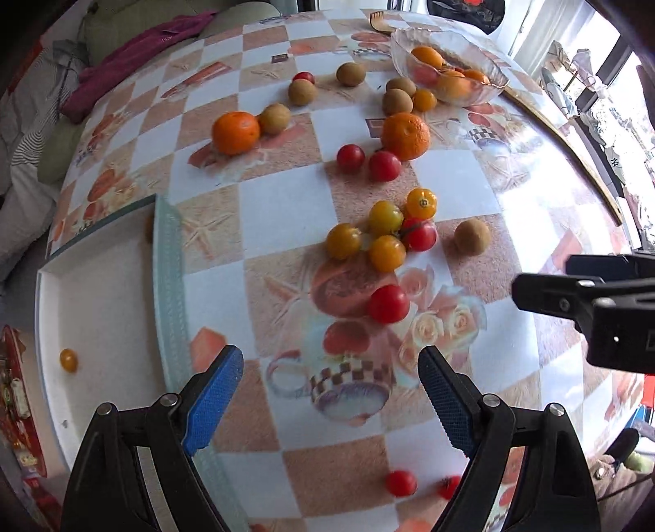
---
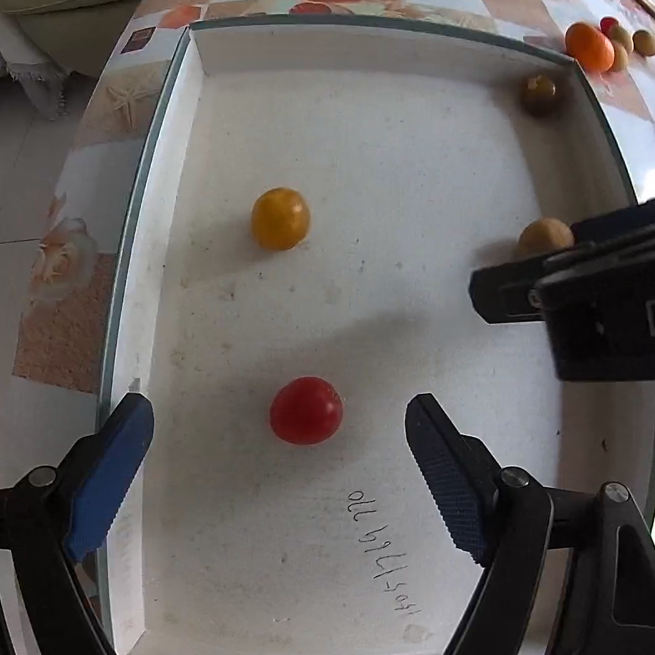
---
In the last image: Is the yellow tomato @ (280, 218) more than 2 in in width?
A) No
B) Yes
A
